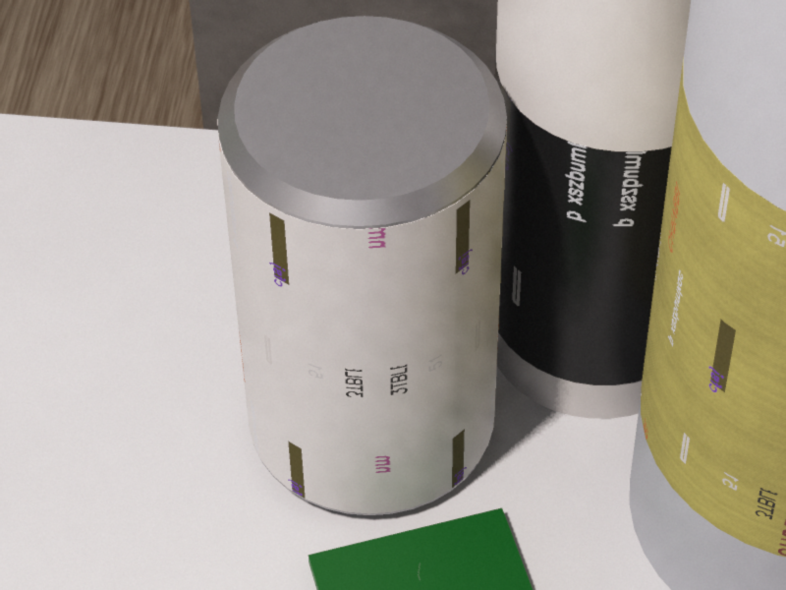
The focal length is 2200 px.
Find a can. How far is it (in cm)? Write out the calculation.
Location: (366, 258)
Endpoints: (232, 265), (500, 265)
Size in the image = 500 - 232 = 268 px
Actual size: about 6.4 cm
Depth = focal length * actual size / size in the image = 2200 * 6.4 / 268 = 52.5 cm
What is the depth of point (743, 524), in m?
0.515
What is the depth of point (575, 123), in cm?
50.8
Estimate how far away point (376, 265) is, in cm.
49.1
